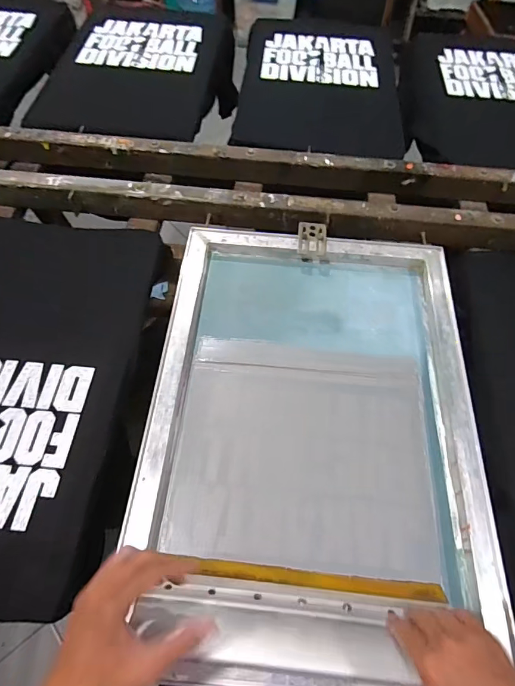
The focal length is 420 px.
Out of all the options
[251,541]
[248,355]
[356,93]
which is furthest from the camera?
[356,93]

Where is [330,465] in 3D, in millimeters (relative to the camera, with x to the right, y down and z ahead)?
(104, 173, 587)

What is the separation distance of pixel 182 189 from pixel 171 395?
0.423 metres

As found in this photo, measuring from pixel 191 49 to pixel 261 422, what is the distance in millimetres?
1093

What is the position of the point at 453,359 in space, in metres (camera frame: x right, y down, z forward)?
(0.307, 0.027, 0.650)

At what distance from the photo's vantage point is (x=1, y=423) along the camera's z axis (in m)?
0.615

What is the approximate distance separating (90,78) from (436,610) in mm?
1338

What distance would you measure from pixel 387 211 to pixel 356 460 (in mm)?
477

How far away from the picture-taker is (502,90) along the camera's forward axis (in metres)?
1.081

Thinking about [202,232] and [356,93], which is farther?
[356,93]

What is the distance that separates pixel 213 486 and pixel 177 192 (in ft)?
1.798

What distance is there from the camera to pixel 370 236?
31.46 inches

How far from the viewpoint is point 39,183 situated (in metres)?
0.804

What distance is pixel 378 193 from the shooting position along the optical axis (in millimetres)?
898

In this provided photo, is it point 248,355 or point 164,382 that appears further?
point 248,355

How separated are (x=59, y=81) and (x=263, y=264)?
0.778 metres

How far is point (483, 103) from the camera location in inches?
42.38

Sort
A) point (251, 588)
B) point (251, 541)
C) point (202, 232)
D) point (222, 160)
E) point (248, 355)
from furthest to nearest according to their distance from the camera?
point (222, 160), point (202, 232), point (248, 355), point (251, 541), point (251, 588)

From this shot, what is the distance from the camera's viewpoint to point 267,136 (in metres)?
1.003

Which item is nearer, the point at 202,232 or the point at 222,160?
the point at 202,232

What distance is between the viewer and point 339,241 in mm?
758

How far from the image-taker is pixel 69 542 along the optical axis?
538 mm

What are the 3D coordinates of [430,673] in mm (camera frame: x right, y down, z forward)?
(147, 281, 351)
